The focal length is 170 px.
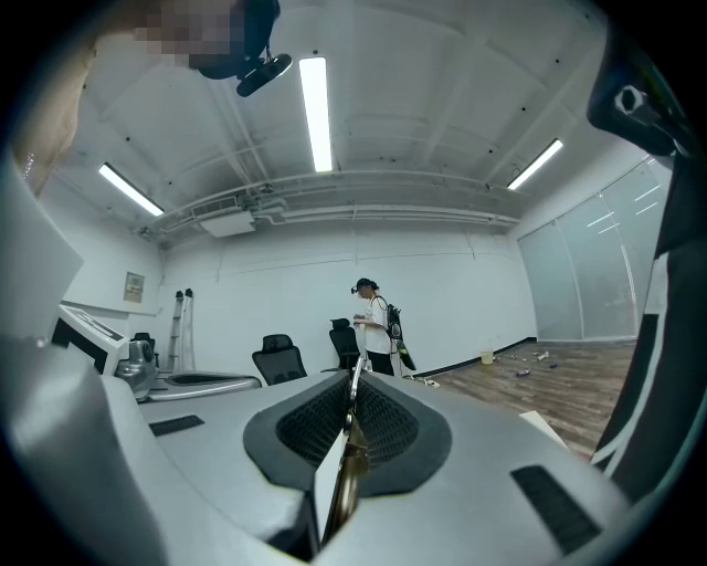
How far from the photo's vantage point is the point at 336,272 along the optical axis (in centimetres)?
263.7

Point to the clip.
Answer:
(349, 426)

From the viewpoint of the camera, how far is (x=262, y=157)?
1.910m

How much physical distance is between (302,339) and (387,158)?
3.309 metres

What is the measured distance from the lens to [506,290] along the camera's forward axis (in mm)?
2796

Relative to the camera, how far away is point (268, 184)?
176.4 centimetres

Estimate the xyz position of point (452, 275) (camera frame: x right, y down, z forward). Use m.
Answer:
(1.780, -0.219, 2.778)

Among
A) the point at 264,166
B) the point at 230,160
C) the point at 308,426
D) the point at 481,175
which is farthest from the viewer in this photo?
the point at 481,175

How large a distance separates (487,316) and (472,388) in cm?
160.4

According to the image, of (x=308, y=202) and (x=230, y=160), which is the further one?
(x=308, y=202)

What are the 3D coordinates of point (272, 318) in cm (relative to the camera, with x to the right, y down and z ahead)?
(-128.7, 48.6, 241.5)

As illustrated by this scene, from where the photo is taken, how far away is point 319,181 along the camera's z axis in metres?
2.343

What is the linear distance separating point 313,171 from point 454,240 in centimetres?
289.8

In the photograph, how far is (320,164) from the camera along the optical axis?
1527 mm

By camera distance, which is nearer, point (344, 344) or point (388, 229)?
point (344, 344)

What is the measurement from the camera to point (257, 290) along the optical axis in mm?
2487

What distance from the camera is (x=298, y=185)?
7.459ft

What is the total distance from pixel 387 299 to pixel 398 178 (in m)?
2.089

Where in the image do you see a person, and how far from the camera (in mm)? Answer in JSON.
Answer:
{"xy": [376, 326], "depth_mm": 1845}
